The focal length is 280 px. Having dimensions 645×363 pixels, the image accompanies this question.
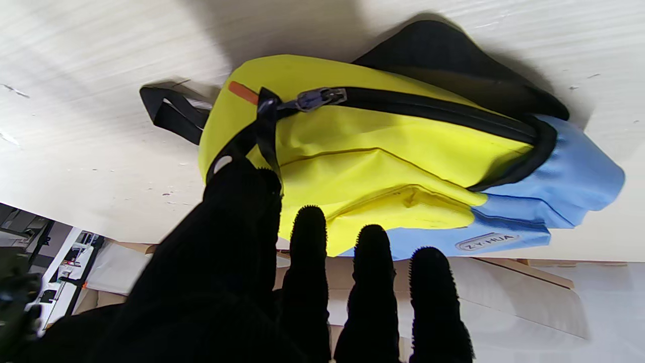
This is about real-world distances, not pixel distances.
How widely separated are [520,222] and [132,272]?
3.621ft

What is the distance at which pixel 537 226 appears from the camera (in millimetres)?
243

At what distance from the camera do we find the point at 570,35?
0.501 ft

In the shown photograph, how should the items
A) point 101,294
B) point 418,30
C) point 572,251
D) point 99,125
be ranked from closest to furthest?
1. point 418,30
2. point 99,125
3. point 572,251
4. point 101,294

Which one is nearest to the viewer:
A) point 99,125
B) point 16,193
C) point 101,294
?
point 99,125

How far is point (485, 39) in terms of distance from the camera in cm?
16.2

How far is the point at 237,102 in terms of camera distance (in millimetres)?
181

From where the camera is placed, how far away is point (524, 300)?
56.9 centimetres

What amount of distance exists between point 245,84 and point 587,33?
0.199m

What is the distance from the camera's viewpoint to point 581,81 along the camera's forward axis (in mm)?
178

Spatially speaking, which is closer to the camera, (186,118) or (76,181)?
(186,118)

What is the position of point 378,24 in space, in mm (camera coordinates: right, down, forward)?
(42, -97, 164)

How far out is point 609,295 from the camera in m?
0.531

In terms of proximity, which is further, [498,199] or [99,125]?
[99,125]

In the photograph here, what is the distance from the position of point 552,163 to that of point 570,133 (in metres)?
0.022

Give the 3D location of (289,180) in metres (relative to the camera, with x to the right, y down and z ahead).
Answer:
(-0.013, -0.005, 0.187)

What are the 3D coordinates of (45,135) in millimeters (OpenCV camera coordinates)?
(-345, -68, 356)

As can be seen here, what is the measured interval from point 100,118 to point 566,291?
2.802 feet

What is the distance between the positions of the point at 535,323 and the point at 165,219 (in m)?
0.838

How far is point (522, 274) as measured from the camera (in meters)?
0.592

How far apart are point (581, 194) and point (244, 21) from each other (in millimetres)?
256

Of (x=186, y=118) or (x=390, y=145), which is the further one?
(x=186, y=118)

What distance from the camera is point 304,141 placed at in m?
0.165
